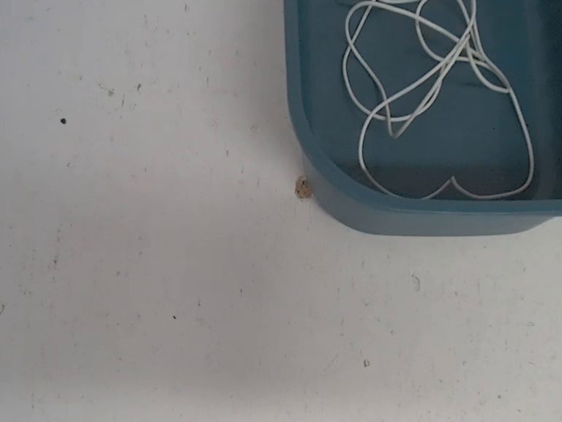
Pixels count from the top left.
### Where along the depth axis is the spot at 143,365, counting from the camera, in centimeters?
23.7

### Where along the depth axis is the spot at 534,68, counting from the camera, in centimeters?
30.3

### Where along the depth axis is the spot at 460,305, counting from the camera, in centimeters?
26.0

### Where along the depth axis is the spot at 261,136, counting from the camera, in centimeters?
28.6

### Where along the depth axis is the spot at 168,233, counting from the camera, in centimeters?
26.2

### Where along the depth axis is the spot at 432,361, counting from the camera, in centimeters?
24.8

